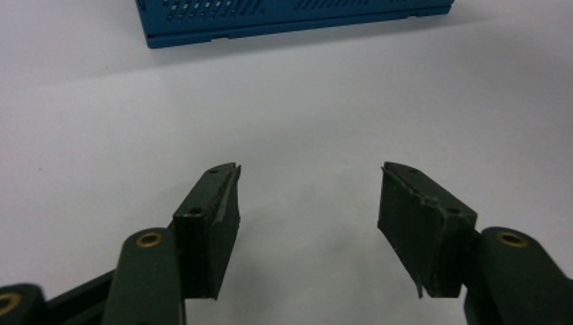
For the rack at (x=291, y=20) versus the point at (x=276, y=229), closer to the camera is the point at (x=276, y=229).
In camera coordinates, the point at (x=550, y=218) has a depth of 0.14 meters.
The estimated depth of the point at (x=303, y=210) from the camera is 0.12 meters.
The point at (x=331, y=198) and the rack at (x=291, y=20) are 0.14 meters apart.
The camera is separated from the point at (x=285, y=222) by 0.12 meters.
